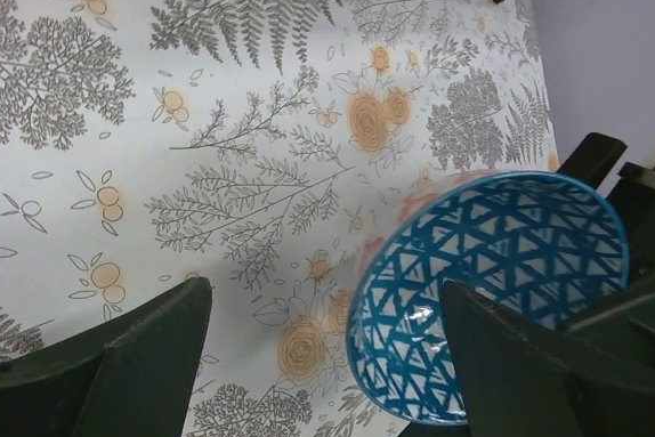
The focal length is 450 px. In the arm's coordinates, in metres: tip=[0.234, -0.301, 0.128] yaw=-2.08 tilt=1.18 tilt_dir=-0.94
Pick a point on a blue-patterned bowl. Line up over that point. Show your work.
Blue-patterned bowl: pixel (534, 239)
Where the gripper would land: (170, 289)
Offset right in the picture ~ 0.097 m
Offset up in the picture ~ 0.023 m
Picture right, in the arm's axes = (cos(yaw), sin(yaw)) = (cos(-2.08), sin(-2.08)) = (-0.487, -0.873)
Picture up, in the arm's axes = (-sin(yaw), cos(yaw)) = (0.873, -0.487)
Move = offset right * picture right + offset up * picture up = 0.097 * (-0.487, -0.873) + 0.023 * (0.873, -0.487) = (-0.027, -0.096) m
Goal = tip + move = (0.234, -0.301) + (-0.027, -0.096) = (0.207, -0.397) m
Distance to move = sqrt((-0.027)**2 + (-0.096)**2) = 0.100 m
Lined up already (within 0.02 m)? 0.100 >= 0.02, so no
